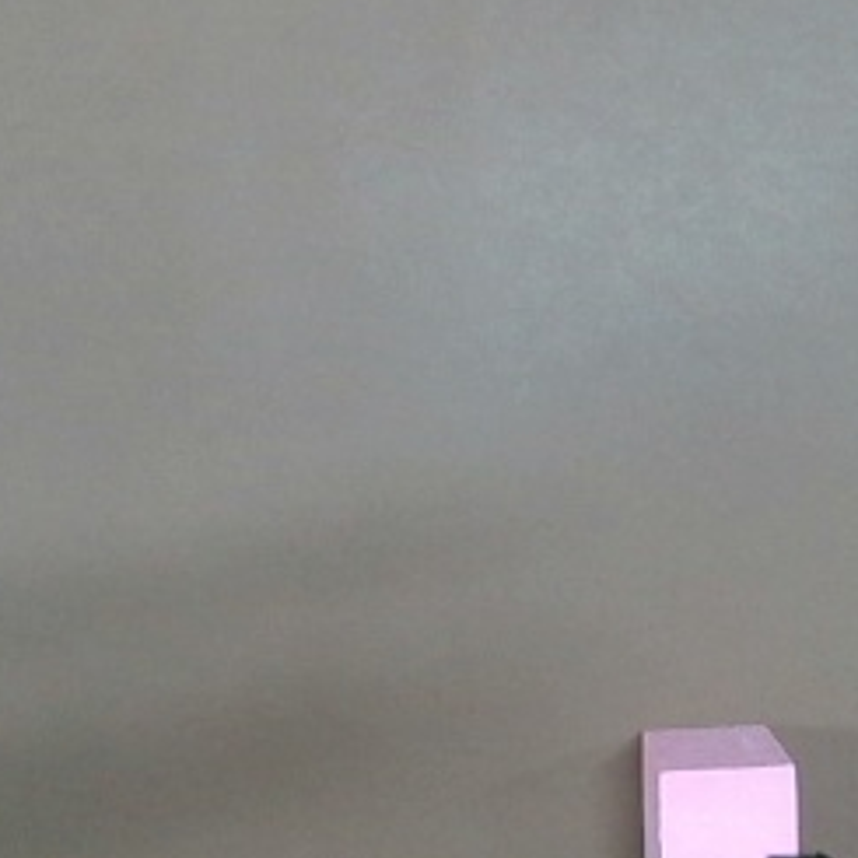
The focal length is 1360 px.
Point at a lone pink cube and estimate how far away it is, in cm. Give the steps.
Pixel: (719, 817)
Edges: (646, 822), (800, 815)
Size in pixels = √((800 − 646)² + (822 − 815)²) = 154 px
Physical size ≈ 6.6 cm
Depth = focal length × physical size ÷ size in pixels = 1360 × 6.6 ÷ 154 = 58.3 cm
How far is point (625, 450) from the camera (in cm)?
63.6
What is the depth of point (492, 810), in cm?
64.3
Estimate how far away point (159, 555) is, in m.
0.640
